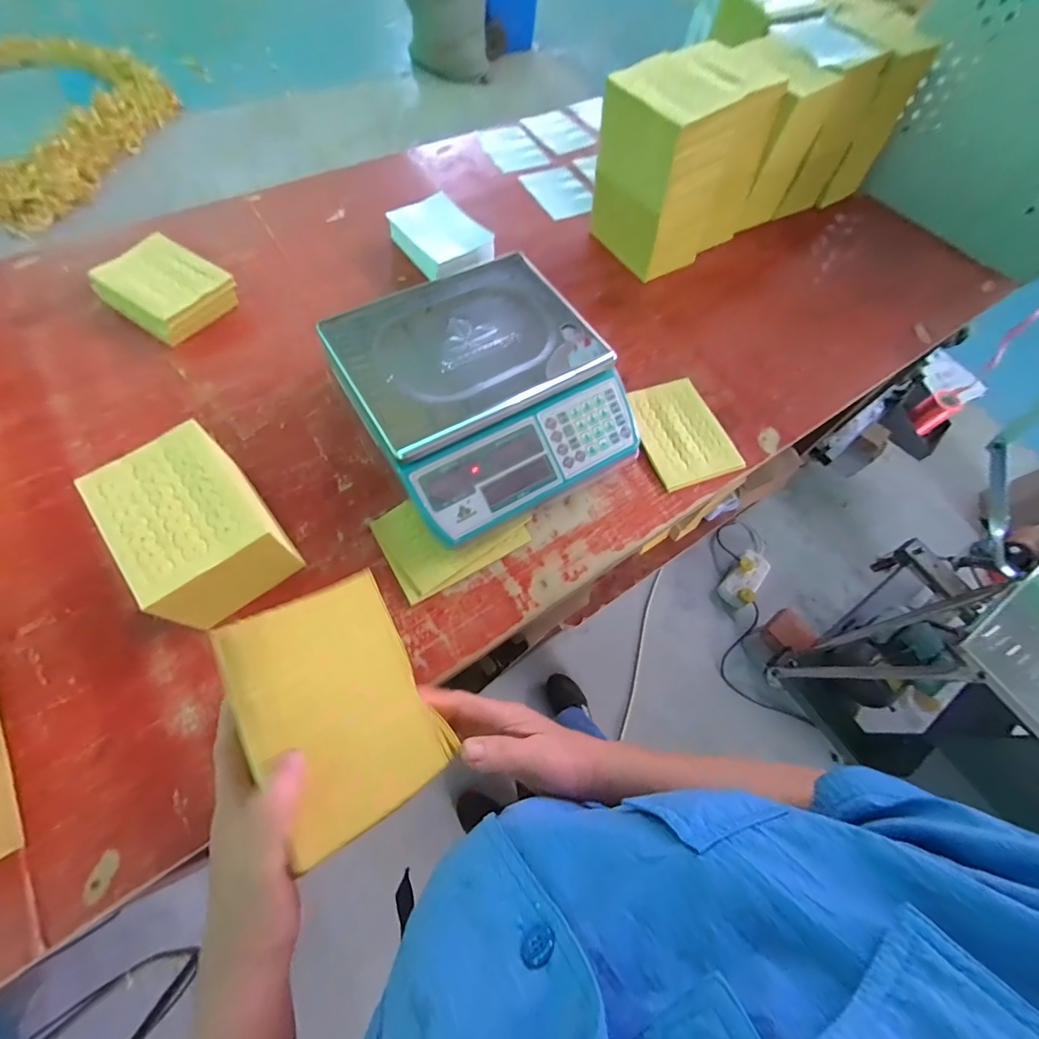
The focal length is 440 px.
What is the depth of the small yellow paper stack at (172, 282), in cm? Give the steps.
Endpoints: (88, 272), (237, 303)
Real size ≈ 22.0 cm
Apparent size = √((237 − 88)² + (303 − 272)²) = 152 px
Distance from the camera = focal length × real size / apparent size = 440 × 22.0 / 152 = 63.7 cm
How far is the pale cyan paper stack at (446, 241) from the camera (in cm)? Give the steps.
Endpoints: (410, 261), (490, 230)
Real size ≈ 14.1 cm
Apparent size = √((490 − 410)² + (261 − 230)²) = 86 px
Distance from the camera = focal length × real size / apparent size = 440 × 14.1 / 86 = 72.1 cm
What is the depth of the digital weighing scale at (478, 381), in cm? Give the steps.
Endpoints: (424, 283), (537, 507)
Real size ≈ 31.9 cm
Apparent size = √((537 − 424)² + (507 − 283)²) = 251 px
Distance from the camera = focal length × real size / apparent size = 440 × 31.9 / 251 = 55.9 cm
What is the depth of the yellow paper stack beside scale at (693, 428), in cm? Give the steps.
Endpoints: (672, 380), (704, 481)
Real size ≈ 14.9 cm
Apparent size = √((704 − 672)² + (481 − 380)²) = 106 px
Distance from the camera = focal length × real size / apparent size = 440 × 14.9 / 106 = 61.8 cm
